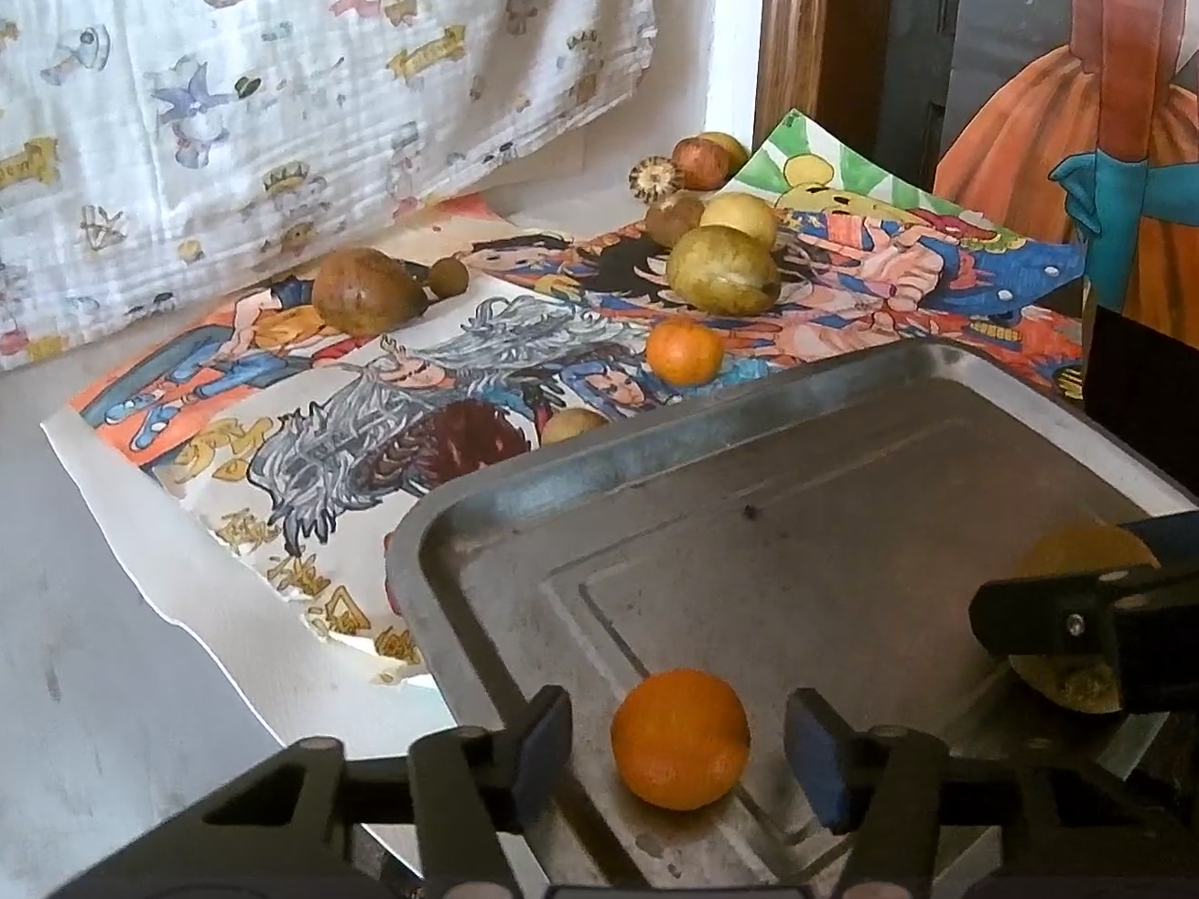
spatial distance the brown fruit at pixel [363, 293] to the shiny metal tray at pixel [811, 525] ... 268 mm
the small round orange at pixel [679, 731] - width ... 31 mm
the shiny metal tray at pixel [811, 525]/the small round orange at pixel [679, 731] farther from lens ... the shiny metal tray
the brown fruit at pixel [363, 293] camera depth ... 325 mm
